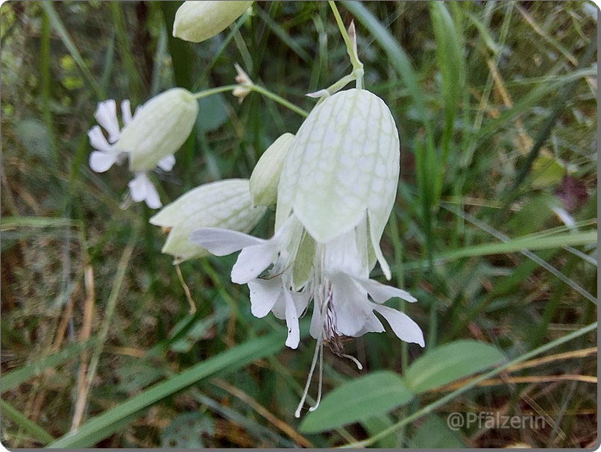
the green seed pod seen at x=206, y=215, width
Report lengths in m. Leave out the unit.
0.008
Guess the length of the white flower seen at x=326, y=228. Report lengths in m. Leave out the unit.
0.031
